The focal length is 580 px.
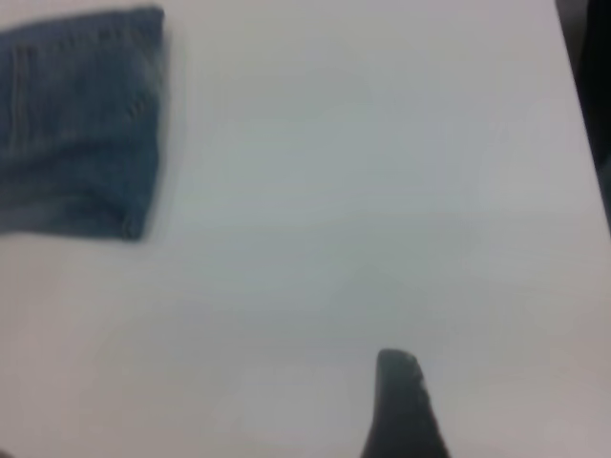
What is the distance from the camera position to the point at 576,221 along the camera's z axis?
0.45 metres

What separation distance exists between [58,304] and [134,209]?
9.5 centimetres

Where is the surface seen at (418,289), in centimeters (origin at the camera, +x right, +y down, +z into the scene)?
(8.9, 4.2, 43.7)

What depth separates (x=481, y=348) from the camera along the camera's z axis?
41.2 centimetres

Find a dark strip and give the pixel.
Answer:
[597, 95]

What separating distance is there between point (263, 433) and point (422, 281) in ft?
0.53

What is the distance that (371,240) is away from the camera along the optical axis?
1.505 ft

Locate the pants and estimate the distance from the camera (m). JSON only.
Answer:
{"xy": [77, 125], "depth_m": 0.530}

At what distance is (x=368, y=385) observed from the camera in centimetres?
40.9

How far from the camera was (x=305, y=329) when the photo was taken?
0.43 m

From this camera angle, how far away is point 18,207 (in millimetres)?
501

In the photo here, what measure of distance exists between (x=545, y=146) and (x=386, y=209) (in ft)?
0.46

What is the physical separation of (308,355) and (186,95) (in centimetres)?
27.1

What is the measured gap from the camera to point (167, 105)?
53.8cm

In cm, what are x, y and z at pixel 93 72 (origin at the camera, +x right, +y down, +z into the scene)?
(-19.5, -15.2, 55.2)

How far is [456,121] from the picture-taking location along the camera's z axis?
500mm
